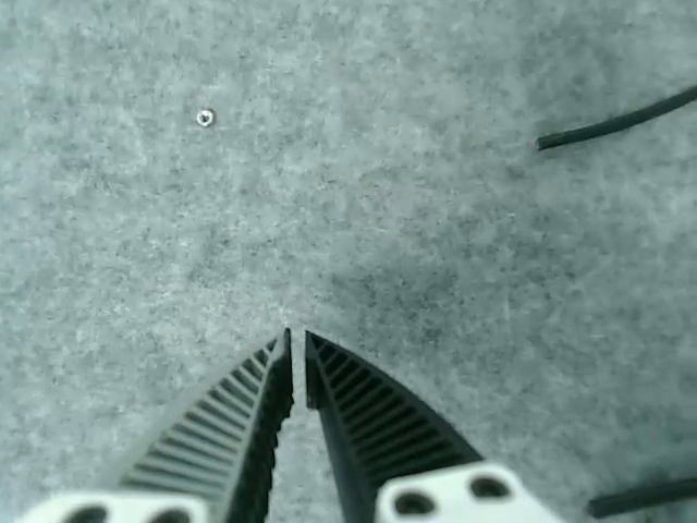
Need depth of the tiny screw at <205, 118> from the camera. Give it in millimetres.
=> 166 mm
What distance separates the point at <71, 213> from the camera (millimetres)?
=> 167 mm
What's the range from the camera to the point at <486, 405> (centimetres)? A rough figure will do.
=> 15 cm
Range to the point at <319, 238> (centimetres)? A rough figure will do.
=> 16 cm
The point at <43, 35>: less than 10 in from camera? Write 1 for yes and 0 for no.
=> 1
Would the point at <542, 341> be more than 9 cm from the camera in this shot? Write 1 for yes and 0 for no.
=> 1
